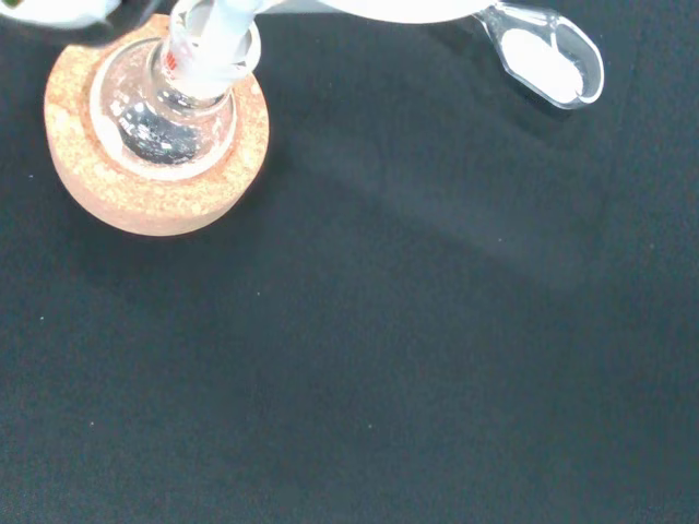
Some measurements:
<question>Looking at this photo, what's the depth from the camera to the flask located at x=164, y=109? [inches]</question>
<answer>~9 in</answer>
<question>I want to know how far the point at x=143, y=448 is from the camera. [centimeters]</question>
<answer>~25 cm</answer>
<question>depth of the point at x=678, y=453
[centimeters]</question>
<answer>~34 cm</answer>
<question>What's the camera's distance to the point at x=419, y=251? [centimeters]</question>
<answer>~31 cm</answer>
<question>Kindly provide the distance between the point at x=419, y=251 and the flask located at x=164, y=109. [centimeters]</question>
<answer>~13 cm</answer>
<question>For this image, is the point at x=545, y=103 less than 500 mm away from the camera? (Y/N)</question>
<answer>Y</answer>
